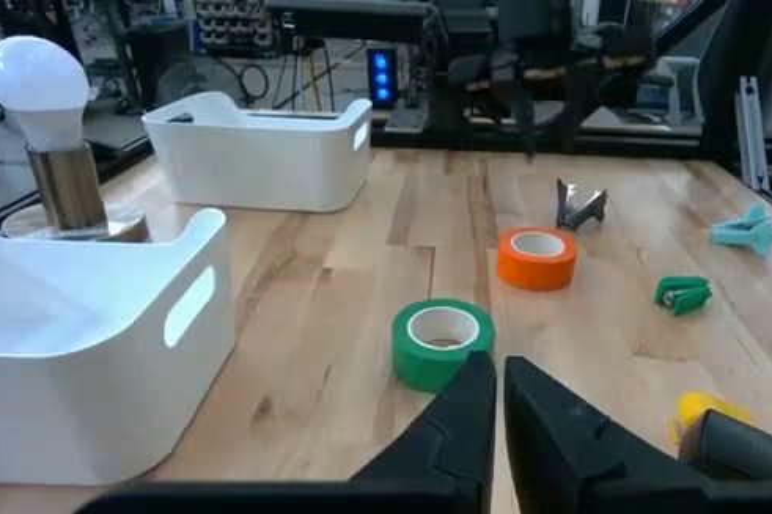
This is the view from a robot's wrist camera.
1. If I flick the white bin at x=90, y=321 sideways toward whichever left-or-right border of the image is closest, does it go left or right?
left
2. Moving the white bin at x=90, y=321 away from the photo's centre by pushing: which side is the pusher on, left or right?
right
